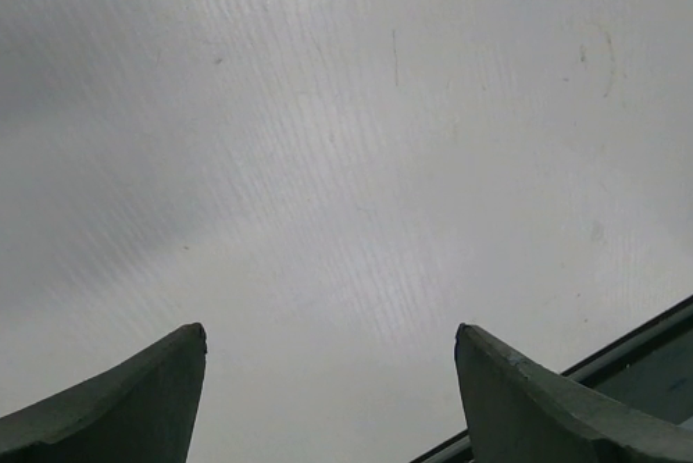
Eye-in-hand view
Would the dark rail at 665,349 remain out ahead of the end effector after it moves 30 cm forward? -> Nope.
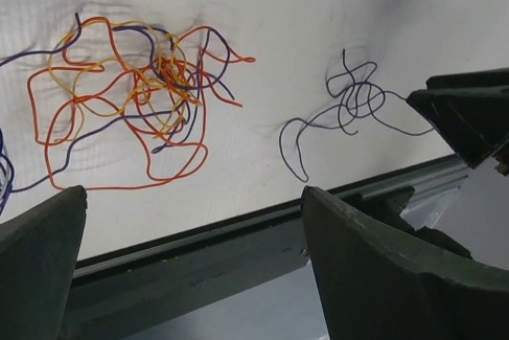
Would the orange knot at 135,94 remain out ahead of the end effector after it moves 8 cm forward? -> Yep.
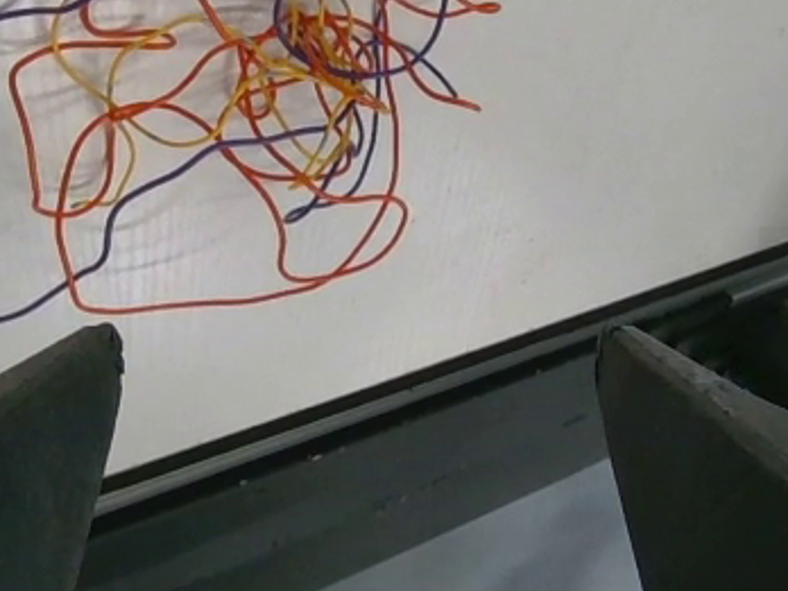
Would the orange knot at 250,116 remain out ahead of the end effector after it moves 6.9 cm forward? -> Yep.
